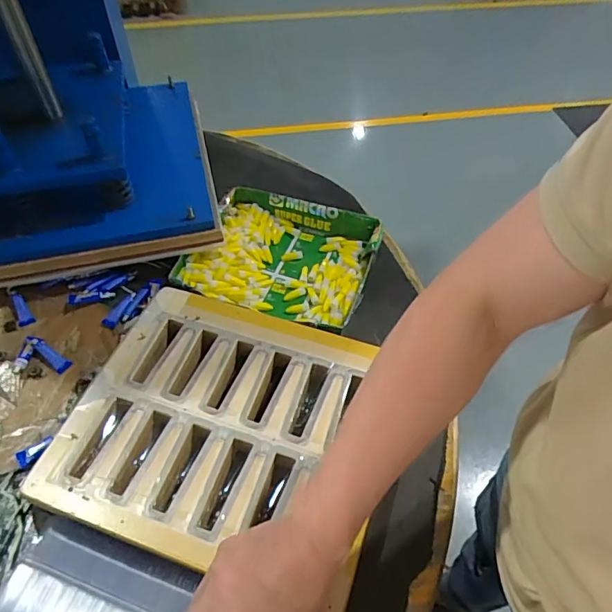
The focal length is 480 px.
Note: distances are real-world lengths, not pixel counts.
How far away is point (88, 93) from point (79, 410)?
48.3cm

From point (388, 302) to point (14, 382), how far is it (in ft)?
1.628

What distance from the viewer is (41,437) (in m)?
0.553

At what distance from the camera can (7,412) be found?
57.4cm

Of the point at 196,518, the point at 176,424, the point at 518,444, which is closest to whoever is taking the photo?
the point at 518,444

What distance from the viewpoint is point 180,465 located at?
511 mm

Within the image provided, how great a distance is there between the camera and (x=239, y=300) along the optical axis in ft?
2.177

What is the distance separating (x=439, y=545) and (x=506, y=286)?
31.8cm

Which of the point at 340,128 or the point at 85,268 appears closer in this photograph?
the point at 85,268

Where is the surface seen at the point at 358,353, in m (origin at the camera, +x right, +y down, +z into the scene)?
(0.064, 0.058, 0.588)

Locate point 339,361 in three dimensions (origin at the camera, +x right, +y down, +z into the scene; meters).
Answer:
(0.040, 0.067, 0.580)

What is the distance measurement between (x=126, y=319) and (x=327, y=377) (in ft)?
0.940

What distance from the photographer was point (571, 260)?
0.891ft

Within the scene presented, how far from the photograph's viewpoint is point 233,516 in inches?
18.48

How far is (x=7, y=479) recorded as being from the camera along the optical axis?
0.522 metres

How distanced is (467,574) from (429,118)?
196.8 centimetres

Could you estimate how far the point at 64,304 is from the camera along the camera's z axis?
0.664m

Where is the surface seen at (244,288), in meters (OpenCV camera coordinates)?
(-0.088, -0.025, 0.682)

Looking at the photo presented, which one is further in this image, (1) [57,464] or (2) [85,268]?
(2) [85,268]

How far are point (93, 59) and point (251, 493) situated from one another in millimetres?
713

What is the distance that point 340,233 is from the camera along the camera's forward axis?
0.758 meters

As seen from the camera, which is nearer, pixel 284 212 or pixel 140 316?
pixel 140 316

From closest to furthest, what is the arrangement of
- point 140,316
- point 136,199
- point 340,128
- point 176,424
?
point 176,424
point 140,316
point 136,199
point 340,128
